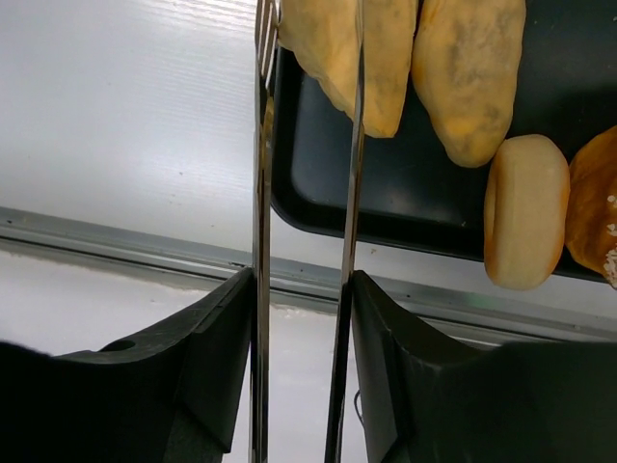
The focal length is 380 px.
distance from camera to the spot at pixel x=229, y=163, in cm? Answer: 29.2 cm.
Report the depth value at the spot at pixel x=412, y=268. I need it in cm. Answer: 31.8 cm.
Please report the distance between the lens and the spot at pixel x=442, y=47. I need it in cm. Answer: 20.7 cm.
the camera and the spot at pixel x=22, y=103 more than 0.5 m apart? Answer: Nope.
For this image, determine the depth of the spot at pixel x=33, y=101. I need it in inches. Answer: 11.3 in.
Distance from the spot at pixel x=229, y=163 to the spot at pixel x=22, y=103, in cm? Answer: 16.6 cm.
